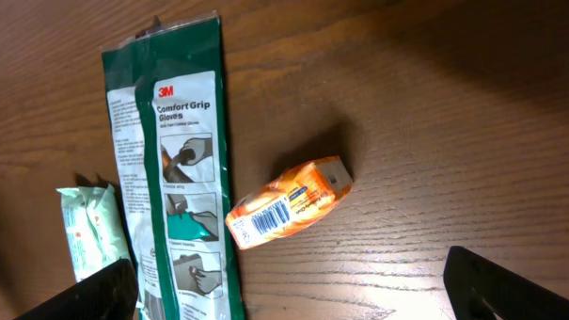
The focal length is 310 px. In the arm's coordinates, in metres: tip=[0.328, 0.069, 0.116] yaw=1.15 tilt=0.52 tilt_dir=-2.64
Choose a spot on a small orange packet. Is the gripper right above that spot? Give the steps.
Small orange packet: pixel (295, 200)
Where the gripper would land: (360, 198)
Error right in the image ≈ -0.026 m
Error up in the image ≈ 0.007 m
Image right, in the arm's axes = (cos(yaw), sin(yaw)) = (cos(1.15), sin(1.15)) = (0.408, 0.913)
Image up, in the arm's axes = (-sin(yaw), cos(yaw)) = (-0.913, 0.408)
Move = error right * image right + error up * image up = -0.026 * (0.408, 0.913) + 0.007 * (-0.913, 0.408) = (-0.017, -0.021) m
Goal = tip + move = (0.328, 0.069) + (-0.017, -0.021) = (0.311, 0.048) m
Length of the move = sqrt((-0.017)^2 + (-0.021)^2) = 0.027 m
Lined up (within 0.02 m)? 0.027 >= 0.02, so no
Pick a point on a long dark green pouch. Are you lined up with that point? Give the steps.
Long dark green pouch: pixel (164, 65)
Where the gripper would land: (360, 198)
Error right in the image ≈ -0.162 m
Error up in the image ≈ 0.100 m
Image right, in the arm's axes = (cos(yaw), sin(yaw)) = (cos(1.15), sin(1.15)) = (0.408, 0.913)
Image up, in the arm's axes = (-sin(yaw), cos(yaw)) = (-0.913, 0.408)
Move = error right * image right + error up * image up = -0.162 * (0.408, 0.913) + 0.100 * (-0.913, 0.408) = (-0.157, -0.107) m
Goal = tip + move = (0.328, 0.069) + (-0.157, -0.107) = (0.171, -0.038) m
Length of the move = sqrt((-0.157)^2 + (-0.107)^2) = 0.190 m
Lined up (within 0.02 m)? 0.190 >= 0.02, so no
